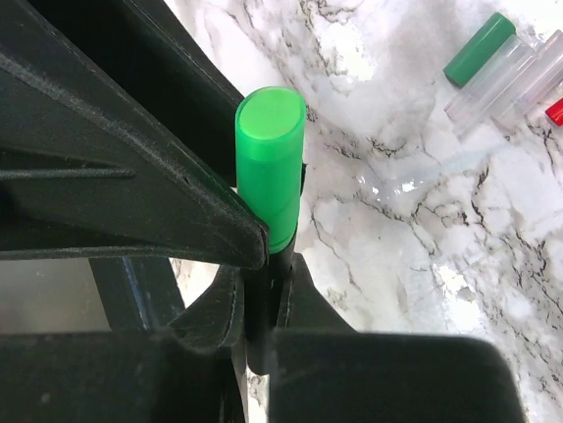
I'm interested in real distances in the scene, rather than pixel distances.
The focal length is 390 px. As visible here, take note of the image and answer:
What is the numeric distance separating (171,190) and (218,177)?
11 mm

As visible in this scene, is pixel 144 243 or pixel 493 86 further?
pixel 493 86

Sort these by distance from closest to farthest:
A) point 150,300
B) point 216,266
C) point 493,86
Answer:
point 493,86 → point 216,266 → point 150,300

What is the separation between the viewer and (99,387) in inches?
1.25

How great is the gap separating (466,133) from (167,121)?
0.450 ft

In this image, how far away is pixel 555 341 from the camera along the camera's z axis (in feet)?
0.55

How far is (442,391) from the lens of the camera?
0.101ft

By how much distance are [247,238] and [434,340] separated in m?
0.06

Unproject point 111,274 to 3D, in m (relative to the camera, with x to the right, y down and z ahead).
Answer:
(-0.165, 0.061, 0.373)

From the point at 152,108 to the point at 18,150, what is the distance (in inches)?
1.44

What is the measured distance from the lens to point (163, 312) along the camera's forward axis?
33.5 cm

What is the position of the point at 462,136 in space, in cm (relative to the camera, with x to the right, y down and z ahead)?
(8.5, -3.5, 17.9)

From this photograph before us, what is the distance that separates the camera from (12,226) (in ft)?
0.33

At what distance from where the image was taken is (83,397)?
0.03 metres

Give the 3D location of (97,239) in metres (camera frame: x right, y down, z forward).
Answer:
(-0.047, 0.007, 0.098)

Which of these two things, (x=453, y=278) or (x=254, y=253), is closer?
(x=254, y=253)

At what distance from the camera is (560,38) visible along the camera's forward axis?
0.500 feet

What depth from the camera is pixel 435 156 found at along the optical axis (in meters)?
0.19

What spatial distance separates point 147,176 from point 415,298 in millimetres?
165

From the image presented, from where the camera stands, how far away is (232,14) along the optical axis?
0.25 meters

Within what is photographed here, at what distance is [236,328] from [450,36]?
0.17 meters

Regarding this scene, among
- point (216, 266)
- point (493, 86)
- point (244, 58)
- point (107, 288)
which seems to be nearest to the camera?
point (493, 86)

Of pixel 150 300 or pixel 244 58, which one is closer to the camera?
pixel 244 58
